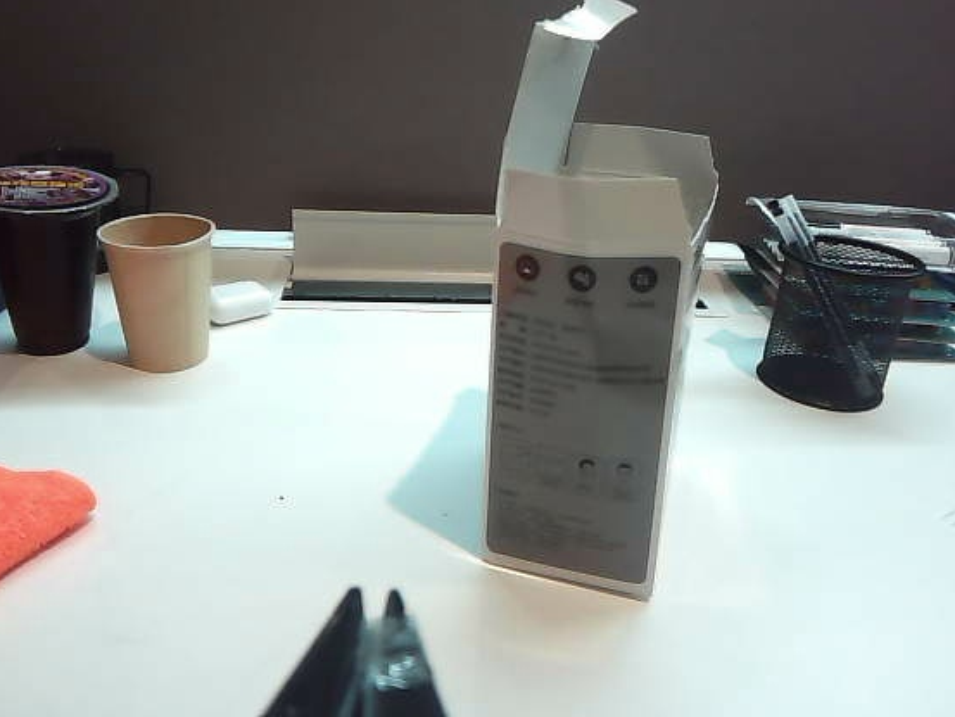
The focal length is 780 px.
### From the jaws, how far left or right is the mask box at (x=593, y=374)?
Best guess: 0.066 metres right.

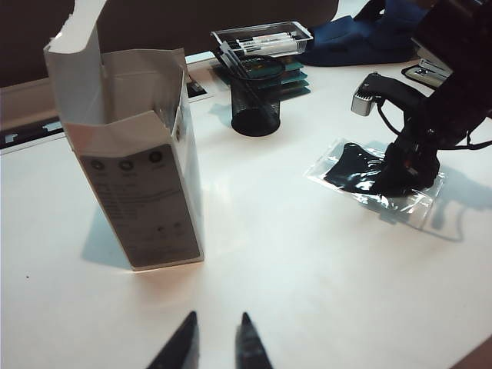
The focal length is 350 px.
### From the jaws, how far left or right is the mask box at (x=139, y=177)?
Best guess: 0.087 metres left.

